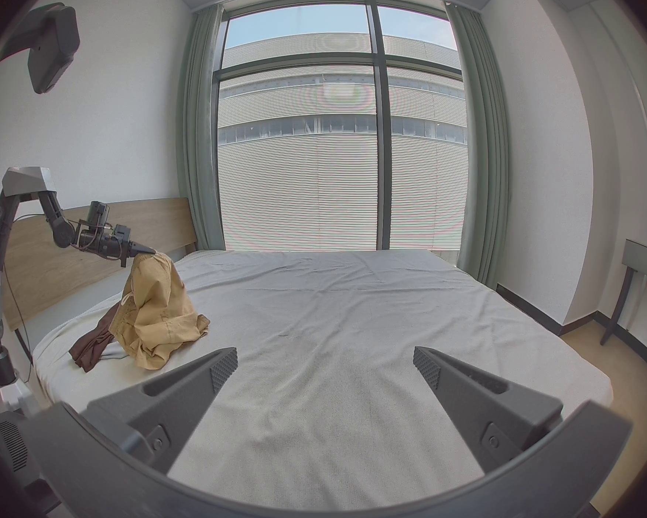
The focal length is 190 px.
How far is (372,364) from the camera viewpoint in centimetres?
42.6

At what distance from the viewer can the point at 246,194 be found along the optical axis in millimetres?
1509

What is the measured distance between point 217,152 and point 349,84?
4.215ft

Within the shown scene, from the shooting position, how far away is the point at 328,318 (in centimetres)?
62.9

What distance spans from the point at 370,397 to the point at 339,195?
4.659 ft

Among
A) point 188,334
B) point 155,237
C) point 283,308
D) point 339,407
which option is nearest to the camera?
point 339,407

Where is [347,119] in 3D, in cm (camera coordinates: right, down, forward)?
(19.7, -113.4, 133.1)

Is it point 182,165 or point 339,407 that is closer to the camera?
point 339,407

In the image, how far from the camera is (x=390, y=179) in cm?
133.7

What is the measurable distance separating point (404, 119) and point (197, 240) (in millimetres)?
2004

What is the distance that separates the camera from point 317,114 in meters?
1.323

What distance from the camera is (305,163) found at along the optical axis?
1438 millimetres

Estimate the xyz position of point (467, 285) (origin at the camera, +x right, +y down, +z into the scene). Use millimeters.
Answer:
(707, 135, 800)

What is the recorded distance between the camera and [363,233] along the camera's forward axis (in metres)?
1.593

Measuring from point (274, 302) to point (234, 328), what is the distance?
0.198 m

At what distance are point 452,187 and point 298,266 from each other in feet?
4.562

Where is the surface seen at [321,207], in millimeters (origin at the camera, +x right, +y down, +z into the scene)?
(-14, -423, 1533)

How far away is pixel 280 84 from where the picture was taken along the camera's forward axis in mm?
1245

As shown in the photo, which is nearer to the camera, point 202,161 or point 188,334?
point 188,334

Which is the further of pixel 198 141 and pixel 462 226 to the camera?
pixel 462 226

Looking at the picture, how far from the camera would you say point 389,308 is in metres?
0.669

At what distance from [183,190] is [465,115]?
2.526 m

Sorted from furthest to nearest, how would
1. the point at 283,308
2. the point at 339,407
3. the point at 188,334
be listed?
the point at 283,308 > the point at 188,334 > the point at 339,407
